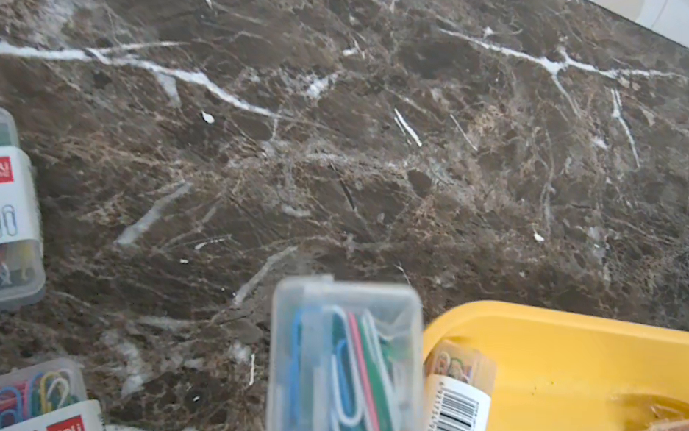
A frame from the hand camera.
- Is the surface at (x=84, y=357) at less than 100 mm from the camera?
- no
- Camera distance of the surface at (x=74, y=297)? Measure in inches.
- 7.5 in
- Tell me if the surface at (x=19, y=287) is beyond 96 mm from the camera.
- yes
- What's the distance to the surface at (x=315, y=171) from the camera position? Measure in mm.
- 262 mm
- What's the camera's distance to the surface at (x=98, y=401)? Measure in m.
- 0.179 m
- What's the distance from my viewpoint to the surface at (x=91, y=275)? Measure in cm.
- 19.7 cm
